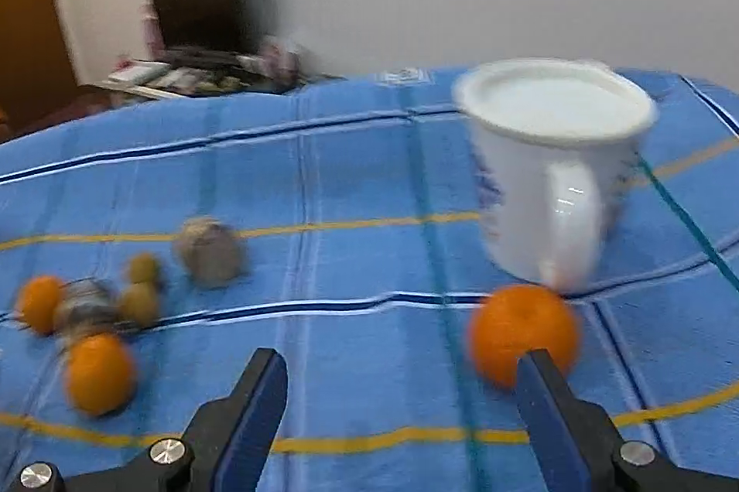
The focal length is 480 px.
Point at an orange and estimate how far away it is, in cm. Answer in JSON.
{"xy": [515, 322], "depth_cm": 18.5}
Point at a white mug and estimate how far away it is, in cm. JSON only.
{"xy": [558, 129], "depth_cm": 18.8}
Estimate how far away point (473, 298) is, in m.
0.239
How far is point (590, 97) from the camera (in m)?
0.216
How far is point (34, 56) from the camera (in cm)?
303.4
